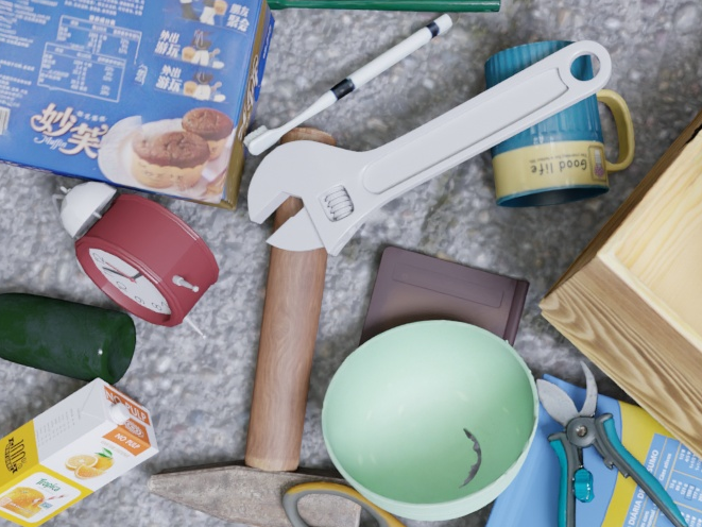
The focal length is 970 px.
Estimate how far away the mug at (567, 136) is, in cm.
72.1
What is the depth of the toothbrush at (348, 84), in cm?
72.7
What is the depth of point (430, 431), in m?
0.652
